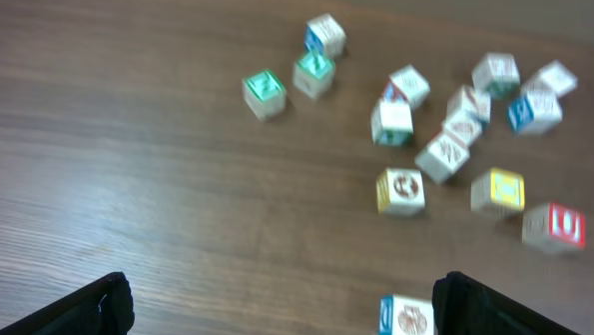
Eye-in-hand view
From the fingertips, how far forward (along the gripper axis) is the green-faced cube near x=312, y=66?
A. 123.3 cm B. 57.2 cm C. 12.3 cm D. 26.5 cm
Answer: D. 26.5 cm
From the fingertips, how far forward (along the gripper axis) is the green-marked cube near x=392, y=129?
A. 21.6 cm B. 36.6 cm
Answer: A. 21.6 cm
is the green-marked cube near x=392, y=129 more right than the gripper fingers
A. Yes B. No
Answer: A. Yes
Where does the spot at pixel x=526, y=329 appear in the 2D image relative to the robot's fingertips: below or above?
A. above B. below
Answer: B. below
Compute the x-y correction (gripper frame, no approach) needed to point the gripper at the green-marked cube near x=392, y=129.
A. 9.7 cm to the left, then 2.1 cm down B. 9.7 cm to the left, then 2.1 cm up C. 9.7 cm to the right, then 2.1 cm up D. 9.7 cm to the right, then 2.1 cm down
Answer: D. 9.7 cm to the right, then 2.1 cm down
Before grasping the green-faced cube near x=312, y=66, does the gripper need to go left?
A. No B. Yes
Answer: A. No
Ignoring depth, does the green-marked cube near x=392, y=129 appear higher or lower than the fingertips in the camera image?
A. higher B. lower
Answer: A. higher
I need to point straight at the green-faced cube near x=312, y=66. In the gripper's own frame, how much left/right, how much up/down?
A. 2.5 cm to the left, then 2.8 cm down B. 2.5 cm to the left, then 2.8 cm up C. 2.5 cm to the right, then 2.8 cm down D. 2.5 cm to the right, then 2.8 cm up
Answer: D. 2.5 cm to the right, then 2.8 cm up
